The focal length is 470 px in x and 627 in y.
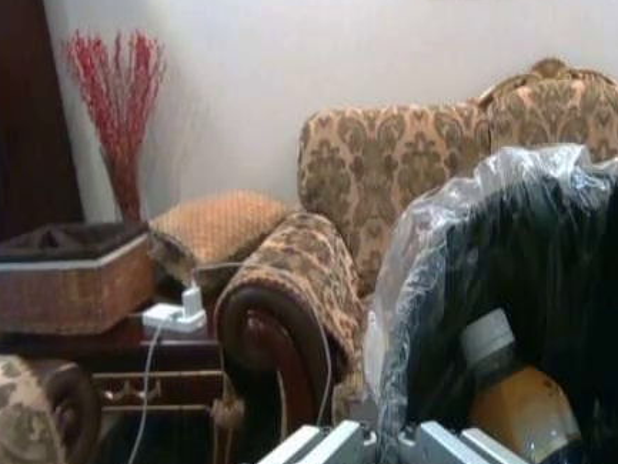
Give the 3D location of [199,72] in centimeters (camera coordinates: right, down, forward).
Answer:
(-48.7, -53.9, 218.5)

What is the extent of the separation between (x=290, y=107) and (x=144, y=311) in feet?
3.038

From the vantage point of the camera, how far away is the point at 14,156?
207.2cm

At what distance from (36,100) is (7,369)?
1.474m

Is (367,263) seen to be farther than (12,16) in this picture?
No

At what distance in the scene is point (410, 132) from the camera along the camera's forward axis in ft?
5.810

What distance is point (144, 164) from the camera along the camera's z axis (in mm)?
2293

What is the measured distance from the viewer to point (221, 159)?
7.293 feet

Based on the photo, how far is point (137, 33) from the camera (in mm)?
2162

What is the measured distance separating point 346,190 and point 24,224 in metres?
1.398

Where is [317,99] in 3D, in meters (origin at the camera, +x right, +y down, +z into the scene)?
(0.046, -0.442, 2.100)

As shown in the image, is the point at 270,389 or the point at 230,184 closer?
the point at 270,389

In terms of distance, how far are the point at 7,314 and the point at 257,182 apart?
1.027m

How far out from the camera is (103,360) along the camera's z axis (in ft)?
5.068

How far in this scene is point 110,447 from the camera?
1620mm

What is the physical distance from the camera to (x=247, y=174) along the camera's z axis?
221.3 centimetres

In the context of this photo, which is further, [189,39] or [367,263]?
[189,39]
